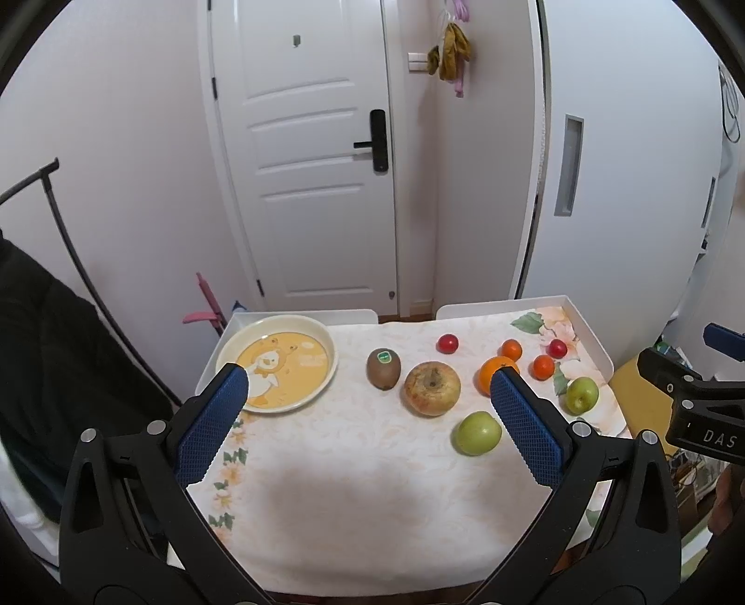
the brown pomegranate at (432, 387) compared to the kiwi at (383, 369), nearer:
brown pomegranate
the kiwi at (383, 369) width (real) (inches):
1.9
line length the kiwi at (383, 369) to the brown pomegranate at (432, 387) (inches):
3.2
